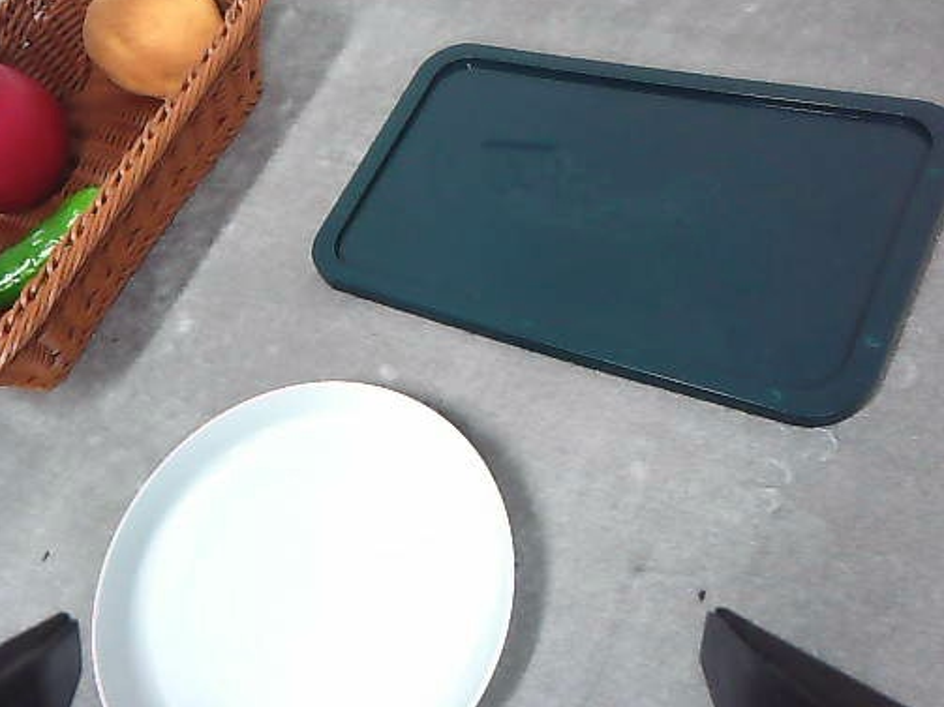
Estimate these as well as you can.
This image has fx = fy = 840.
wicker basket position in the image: column 160, row 165
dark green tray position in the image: column 650, row 222
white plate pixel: column 304, row 599
